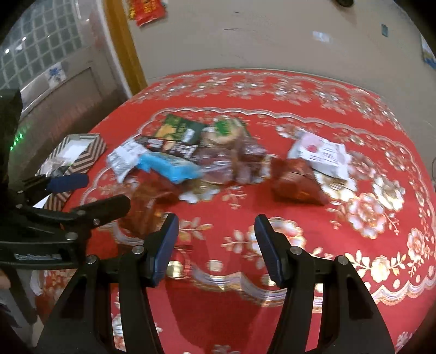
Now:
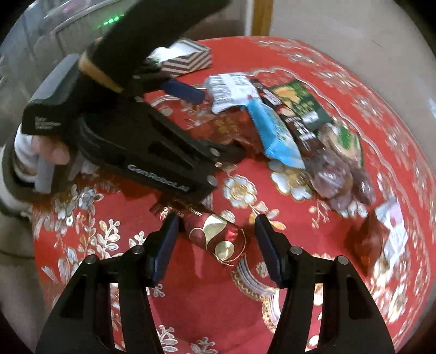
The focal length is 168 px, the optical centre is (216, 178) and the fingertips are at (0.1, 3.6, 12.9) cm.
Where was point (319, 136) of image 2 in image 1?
[202, 143]
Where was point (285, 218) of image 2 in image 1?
[207, 219]
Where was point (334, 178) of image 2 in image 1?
[218, 164]
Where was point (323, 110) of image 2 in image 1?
[196, 122]
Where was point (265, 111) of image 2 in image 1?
[155, 156]
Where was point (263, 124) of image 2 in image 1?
[158, 165]
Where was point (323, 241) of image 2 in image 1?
[250, 213]
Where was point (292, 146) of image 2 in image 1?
[188, 164]
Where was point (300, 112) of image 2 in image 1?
[179, 137]
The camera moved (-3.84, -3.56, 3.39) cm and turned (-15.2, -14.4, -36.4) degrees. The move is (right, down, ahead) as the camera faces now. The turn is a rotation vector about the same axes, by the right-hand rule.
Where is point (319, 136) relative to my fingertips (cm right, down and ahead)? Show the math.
Same point in image 1: (202, 143)
Lens distortion: too large to triangulate
Depth: about 15.9 cm
Right of the camera: about 11.6 cm
Down from the camera: about -4.7 cm
Offset = (right, down, depth) - fingertips = (11.6, -4.7, 15.9) - (0.1, 3.6, 12.9) = (11.5, -8.3, 3.0) cm
Would closing now pinch that exact spot? no
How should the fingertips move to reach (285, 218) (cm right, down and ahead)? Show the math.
Same point in image 1: (207, 219)
Lens distortion: too large to triangulate
Depth: about 13.2 cm
Right of the camera: about 5.9 cm
Down from the camera: about 3.5 cm
Offset = (right, down, depth) - fingertips = (5.9, 3.5, 13.2) - (0.1, 3.6, 12.9) = (5.8, -0.1, 0.3) cm
Would closing now pinch that exact spot? no
